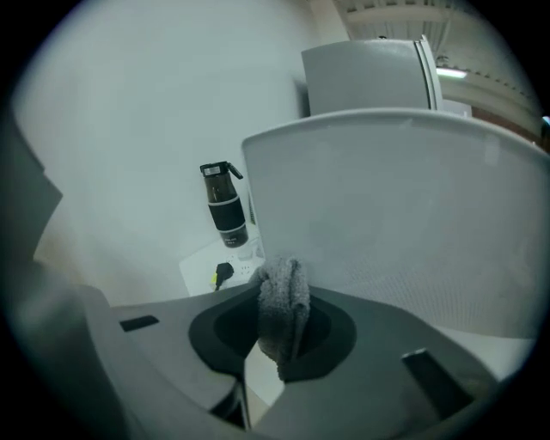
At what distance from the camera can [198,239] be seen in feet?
1.216

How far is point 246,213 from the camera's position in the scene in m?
0.455

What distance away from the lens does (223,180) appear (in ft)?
0.999

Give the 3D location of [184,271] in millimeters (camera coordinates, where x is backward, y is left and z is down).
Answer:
(-309, 259, 153)

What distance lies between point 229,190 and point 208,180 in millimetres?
58

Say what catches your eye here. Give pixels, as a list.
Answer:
- grey cloth (281, 305)

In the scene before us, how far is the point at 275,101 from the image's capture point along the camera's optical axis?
1.490ft

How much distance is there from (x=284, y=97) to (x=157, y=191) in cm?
64.1

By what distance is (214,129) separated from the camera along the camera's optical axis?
33.3cm

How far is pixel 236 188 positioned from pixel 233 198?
0.110 meters

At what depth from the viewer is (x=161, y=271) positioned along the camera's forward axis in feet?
0.967

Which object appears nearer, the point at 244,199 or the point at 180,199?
the point at 180,199

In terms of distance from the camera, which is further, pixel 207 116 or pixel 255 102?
pixel 255 102

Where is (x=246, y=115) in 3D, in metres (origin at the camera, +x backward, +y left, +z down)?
(-0.389, 0.105, -0.370)

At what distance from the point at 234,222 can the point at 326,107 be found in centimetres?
59.7

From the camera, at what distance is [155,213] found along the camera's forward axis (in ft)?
0.896

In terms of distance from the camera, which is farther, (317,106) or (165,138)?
(317,106)

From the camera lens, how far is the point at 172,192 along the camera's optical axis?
0.297 meters
